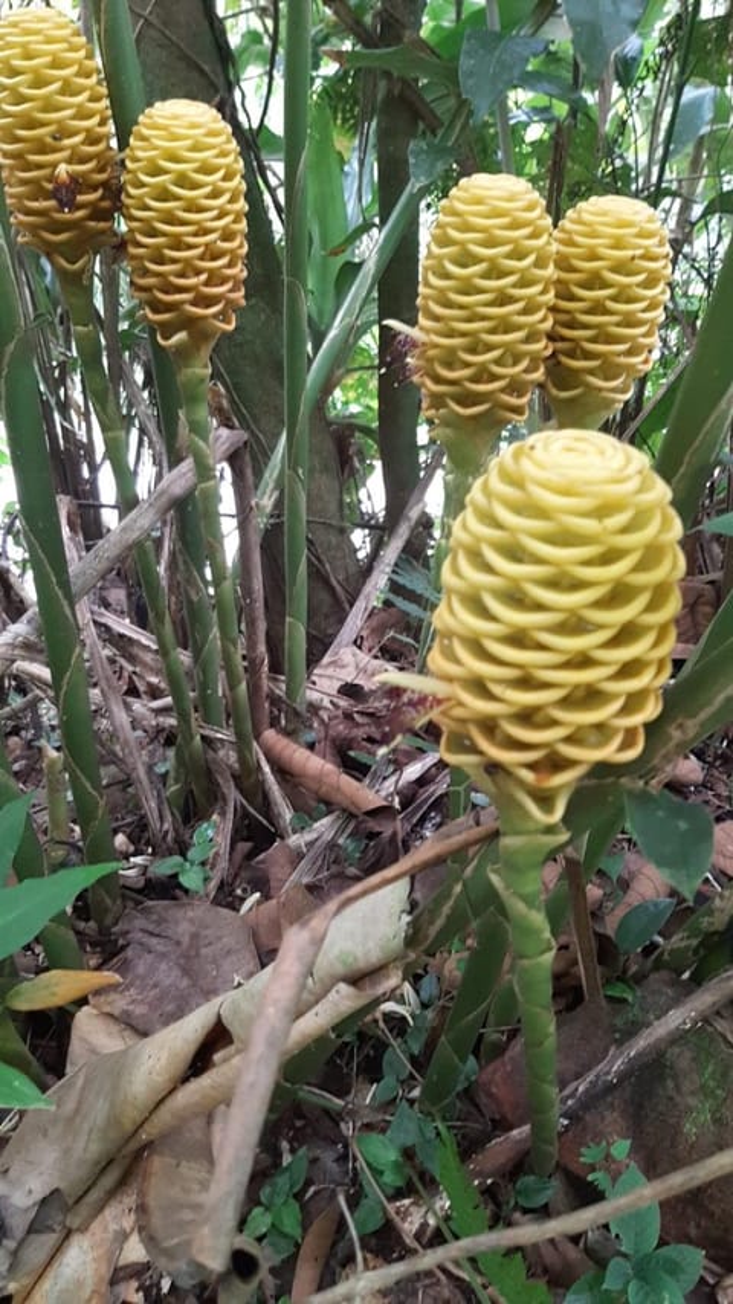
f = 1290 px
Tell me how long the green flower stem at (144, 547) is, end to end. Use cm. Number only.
58.2

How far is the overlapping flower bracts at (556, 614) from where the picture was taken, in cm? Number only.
69.1

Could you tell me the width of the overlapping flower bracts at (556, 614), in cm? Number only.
12.8

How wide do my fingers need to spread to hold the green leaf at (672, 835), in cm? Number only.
4.7

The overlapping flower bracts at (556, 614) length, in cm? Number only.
21.0

